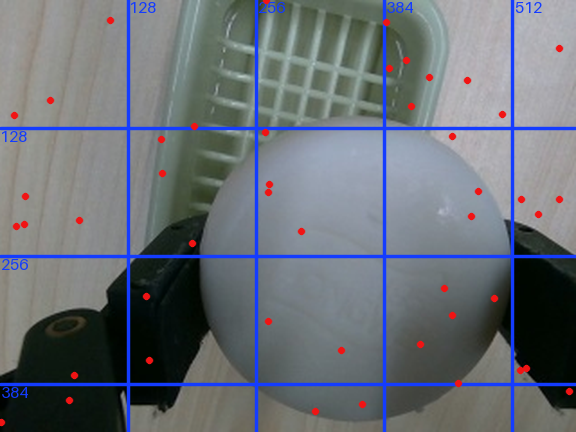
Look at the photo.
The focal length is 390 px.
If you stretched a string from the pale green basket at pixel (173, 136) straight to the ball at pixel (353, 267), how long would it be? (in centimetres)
8.4
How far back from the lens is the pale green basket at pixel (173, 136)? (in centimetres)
12.9
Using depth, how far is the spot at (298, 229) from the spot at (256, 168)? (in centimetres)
1.4
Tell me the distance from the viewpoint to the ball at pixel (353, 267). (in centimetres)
7.1
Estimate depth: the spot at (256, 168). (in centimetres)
7.5
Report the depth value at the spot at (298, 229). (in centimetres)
7.1
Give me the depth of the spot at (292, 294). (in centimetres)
7.3
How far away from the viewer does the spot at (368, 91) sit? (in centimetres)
13.8
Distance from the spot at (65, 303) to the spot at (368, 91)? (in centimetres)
15.6
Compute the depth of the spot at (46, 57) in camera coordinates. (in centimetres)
15.8
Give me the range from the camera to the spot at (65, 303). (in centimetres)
17.8
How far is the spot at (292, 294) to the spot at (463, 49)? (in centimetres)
12.7
